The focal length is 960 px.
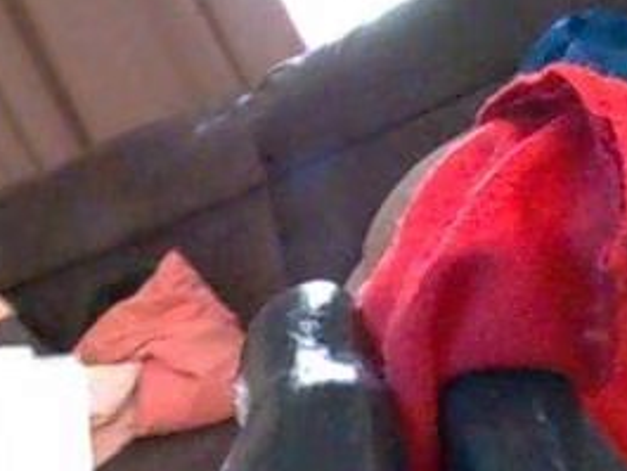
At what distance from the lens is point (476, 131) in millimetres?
84

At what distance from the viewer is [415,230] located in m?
0.084

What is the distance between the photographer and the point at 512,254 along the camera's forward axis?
73 mm

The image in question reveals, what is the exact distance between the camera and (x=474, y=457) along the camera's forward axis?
65 mm

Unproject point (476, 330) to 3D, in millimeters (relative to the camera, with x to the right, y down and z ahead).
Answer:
(13, 7, 72)

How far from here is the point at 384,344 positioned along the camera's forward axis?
7.5 centimetres

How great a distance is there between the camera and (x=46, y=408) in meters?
0.251

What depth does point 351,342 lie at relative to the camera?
3.01 inches

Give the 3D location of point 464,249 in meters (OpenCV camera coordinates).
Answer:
(0.012, 0.001, 0.074)

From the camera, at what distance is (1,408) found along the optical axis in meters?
0.247

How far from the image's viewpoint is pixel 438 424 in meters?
0.071
